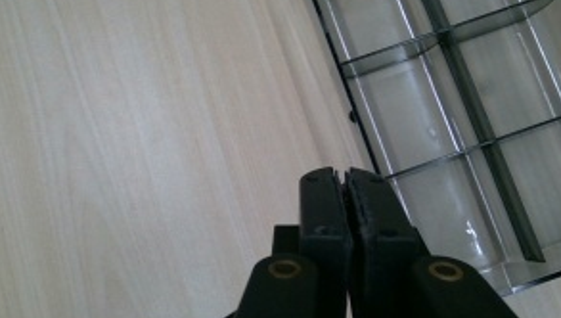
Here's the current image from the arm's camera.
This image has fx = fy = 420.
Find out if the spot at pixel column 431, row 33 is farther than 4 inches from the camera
Yes.
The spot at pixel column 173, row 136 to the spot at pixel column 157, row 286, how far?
Around 80 millimetres.
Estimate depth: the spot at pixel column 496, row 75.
Around 220 millimetres.
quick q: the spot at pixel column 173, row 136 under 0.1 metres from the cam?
No.
